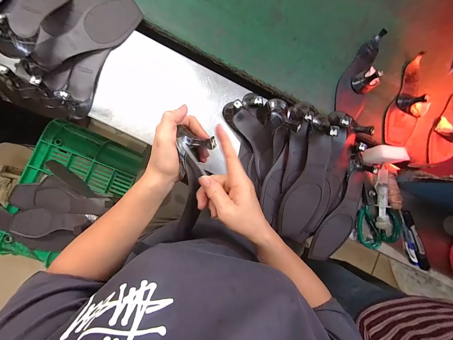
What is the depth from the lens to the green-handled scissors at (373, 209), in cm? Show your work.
Edge pixels: (377, 175), (363, 245)
True size parallel to the image plane ≈ 15.7 cm
Apparent size = √((377 - 363)² + (245 - 175)²) = 71 px
Focal length ≈ 210 px
Depth = focal length · true size / apparent size = 210 · 15.7 / 71 = 46.4 cm
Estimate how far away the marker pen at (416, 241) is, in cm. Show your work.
Edge pixels: (402, 210), (425, 271)
True size parallel to the image plane ≈ 14.6 cm
Apparent size = √((425 - 402)² + (271 - 210)²) = 65 px
Depth = focal length · true size / apparent size = 210 · 14.6 / 65 = 47.2 cm
